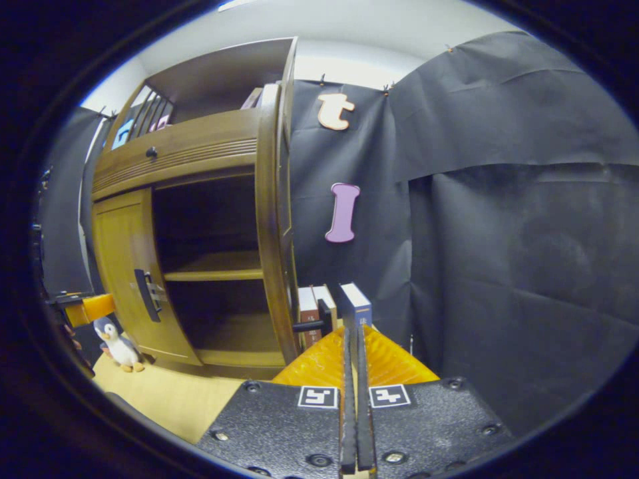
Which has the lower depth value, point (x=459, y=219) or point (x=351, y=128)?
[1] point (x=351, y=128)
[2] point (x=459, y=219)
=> 2
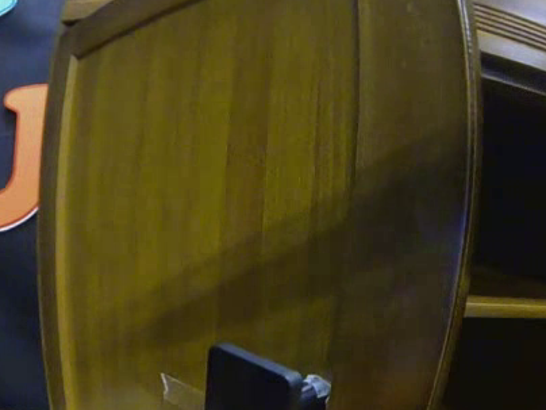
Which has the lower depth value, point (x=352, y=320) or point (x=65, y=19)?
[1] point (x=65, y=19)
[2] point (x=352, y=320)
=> 2
